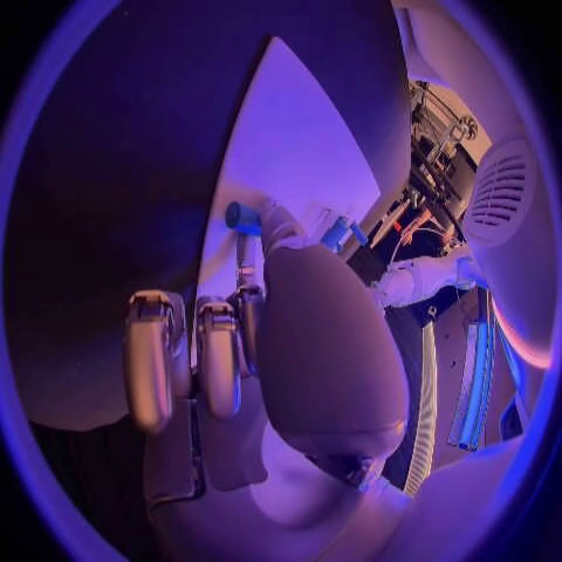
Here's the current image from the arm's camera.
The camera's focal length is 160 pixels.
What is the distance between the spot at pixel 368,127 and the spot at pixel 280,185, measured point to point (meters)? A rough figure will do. approx. 0.12 meters
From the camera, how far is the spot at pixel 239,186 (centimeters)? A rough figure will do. approx. 9 centimeters
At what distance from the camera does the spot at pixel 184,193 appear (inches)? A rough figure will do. approx. 3 inches
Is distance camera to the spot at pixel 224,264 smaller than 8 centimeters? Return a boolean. false
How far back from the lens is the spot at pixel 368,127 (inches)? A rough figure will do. approx. 5 inches
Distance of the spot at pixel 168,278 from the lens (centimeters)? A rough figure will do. approx. 11 centimeters
